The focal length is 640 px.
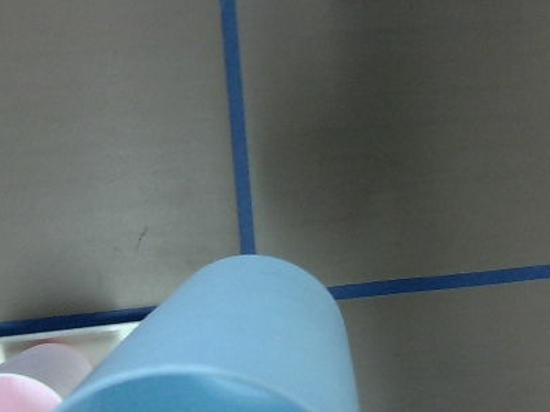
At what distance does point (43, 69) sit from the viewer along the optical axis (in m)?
0.415

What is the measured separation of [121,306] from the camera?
0.430 metres

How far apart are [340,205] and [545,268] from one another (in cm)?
15.7

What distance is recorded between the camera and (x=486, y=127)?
43.4 cm

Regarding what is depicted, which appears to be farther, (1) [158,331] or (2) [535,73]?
(2) [535,73]

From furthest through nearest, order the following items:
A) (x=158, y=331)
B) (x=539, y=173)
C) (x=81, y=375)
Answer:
(x=539, y=173), (x=81, y=375), (x=158, y=331)

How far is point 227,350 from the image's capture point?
0.431 ft

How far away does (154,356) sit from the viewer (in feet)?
0.430

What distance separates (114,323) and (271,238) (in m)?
0.119

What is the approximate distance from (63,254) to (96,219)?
1.25 inches

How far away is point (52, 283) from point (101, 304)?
0.033 meters

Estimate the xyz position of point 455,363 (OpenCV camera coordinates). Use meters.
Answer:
(0.130, 0.113, 0.446)

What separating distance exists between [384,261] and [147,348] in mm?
317

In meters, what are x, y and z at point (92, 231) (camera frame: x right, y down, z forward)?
(-0.119, 0.017, 0.425)

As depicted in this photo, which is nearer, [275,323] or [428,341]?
[275,323]

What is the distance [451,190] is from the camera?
0.436 meters

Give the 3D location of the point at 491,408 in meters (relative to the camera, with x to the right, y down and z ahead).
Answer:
(0.158, 0.149, 0.451)

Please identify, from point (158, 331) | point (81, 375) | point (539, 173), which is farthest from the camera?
point (539, 173)

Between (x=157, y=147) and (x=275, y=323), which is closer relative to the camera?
(x=275, y=323)

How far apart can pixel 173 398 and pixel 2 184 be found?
28.5cm

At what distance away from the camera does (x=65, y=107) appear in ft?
1.370

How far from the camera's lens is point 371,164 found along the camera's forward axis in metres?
0.432

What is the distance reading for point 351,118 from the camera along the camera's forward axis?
42.8cm
